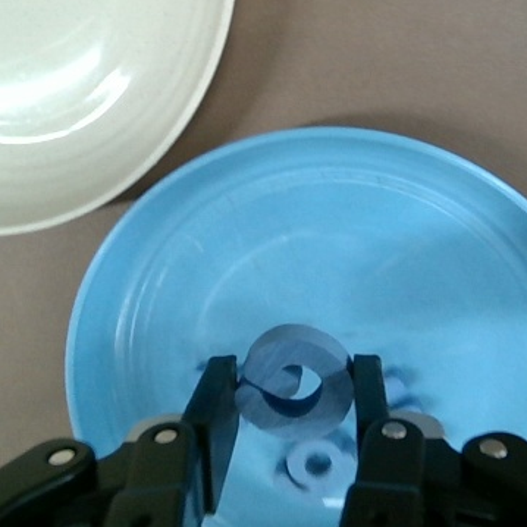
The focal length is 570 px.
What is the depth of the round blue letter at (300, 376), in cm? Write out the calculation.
Real size ≈ 2.9 cm
Opposite edges: (272, 433), (323, 332)
Apparent size = √((323 − 272)² + (433 − 332)²) = 113 px
Depth = focal length × real size / apparent size = 570 × 2.9 / 113 = 14.6 cm
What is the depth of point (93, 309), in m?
0.212
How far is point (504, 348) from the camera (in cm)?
21.2
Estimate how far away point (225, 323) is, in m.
0.225
